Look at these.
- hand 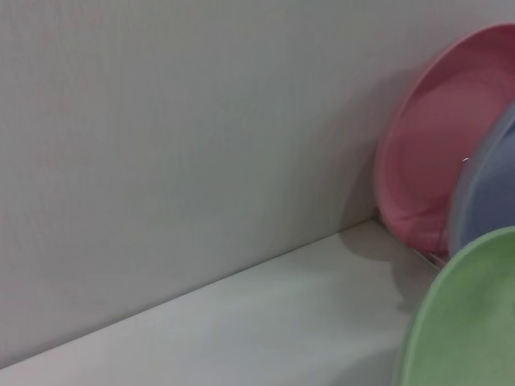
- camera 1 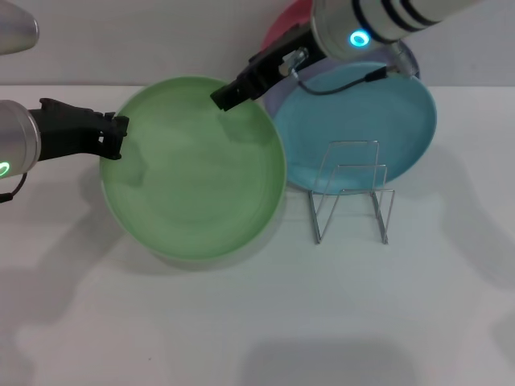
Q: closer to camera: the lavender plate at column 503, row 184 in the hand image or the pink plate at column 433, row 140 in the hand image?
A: the lavender plate
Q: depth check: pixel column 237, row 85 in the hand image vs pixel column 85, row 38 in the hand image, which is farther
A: pixel column 237, row 85 in the hand image
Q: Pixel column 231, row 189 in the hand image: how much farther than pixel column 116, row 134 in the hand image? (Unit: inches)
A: 2.9 in
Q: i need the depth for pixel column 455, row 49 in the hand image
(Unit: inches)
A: 16.4 in
